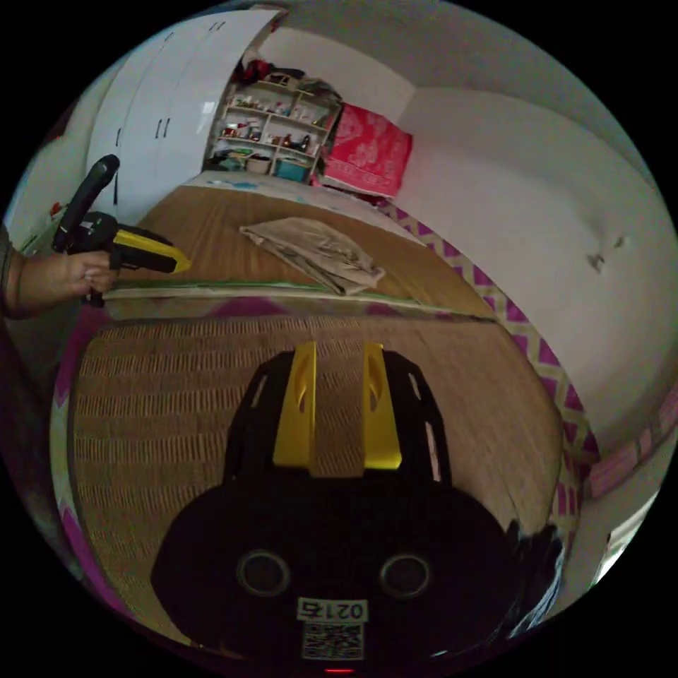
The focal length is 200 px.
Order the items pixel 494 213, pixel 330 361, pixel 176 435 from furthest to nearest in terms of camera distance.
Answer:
pixel 494 213
pixel 330 361
pixel 176 435

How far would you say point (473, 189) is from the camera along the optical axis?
1175 mm

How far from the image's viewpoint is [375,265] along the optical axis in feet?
2.309

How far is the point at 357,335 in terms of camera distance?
40.4cm

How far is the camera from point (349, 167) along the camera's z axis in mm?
1595

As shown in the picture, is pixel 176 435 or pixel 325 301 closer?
pixel 176 435

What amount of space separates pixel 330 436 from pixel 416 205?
2285 millimetres

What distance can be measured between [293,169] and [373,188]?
3.071ft

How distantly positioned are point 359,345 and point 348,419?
0.515 feet

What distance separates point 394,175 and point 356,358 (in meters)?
2.425

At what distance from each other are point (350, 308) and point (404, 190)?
221.5 cm

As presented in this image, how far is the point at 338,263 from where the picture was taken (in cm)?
56.3

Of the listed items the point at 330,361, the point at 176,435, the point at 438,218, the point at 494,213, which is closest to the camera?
the point at 176,435

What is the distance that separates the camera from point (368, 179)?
1.710 m

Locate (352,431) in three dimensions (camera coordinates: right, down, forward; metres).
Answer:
(0.016, 0.121, 0.261)

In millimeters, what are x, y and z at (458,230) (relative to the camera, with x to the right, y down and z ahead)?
(1024, -996, 1399)

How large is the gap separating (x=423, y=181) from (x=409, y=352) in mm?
2152

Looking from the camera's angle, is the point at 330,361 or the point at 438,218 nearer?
the point at 330,361

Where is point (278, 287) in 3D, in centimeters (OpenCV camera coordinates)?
(-13.6, -12.3, 41.0)

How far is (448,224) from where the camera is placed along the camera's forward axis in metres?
1.455

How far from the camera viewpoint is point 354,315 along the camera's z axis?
44.7 cm

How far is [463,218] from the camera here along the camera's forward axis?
132.6cm
